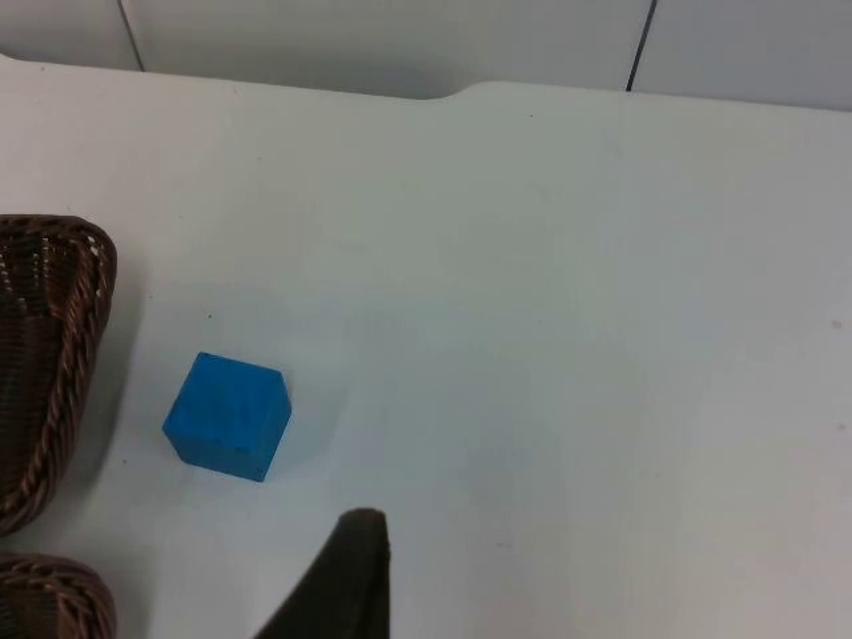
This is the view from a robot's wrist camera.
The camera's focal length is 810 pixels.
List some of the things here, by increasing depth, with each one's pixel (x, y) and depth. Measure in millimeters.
- brown wicker basket: [41, 597]; 372 mm
- blue cube: [228, 416]; 433 mm
- brown wicker basket: [57, 274]; 483 mm

